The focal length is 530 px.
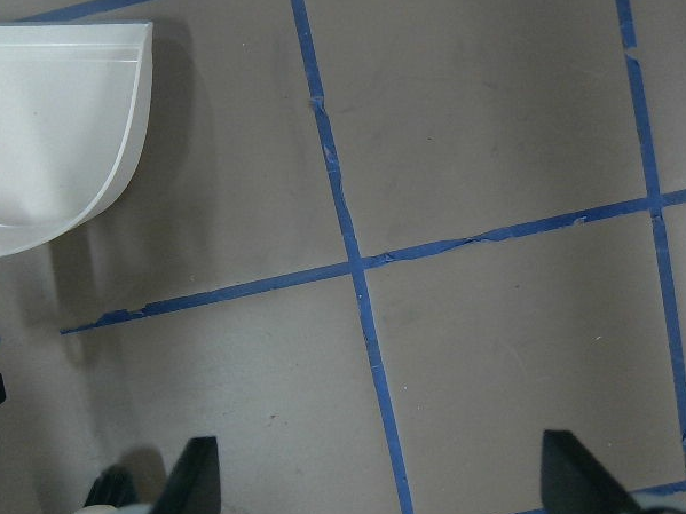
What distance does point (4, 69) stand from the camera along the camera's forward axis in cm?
41.0

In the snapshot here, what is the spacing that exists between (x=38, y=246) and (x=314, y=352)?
0.24m

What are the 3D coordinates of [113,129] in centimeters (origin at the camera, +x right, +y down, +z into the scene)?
(-18.0, -10.0, 41.5)

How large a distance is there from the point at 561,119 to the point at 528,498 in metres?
0.31

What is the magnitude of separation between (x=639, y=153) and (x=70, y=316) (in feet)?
1.55

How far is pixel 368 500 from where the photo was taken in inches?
17.78

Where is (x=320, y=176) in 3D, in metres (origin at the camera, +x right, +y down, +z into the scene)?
(-0.018, -0.063, 0.419)

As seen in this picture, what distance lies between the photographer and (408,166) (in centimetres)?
41.6

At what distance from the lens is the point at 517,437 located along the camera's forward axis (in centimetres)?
44.2

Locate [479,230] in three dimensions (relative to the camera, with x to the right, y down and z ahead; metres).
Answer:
(0.107, -0.021, 0.422)

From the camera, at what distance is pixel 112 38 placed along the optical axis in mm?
400

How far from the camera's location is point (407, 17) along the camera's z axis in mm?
402

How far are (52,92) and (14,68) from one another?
1.36 inches

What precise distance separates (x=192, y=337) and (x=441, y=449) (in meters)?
0.23

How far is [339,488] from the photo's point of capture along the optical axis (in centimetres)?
45.1

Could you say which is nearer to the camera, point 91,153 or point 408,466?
point 91,153

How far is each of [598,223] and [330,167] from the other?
8.45 inches

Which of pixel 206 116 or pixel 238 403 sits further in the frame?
pixel 238 403

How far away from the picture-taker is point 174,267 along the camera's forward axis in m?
0.43

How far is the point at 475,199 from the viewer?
0.42 metres

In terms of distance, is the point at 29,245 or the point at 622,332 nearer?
the point at 29,245
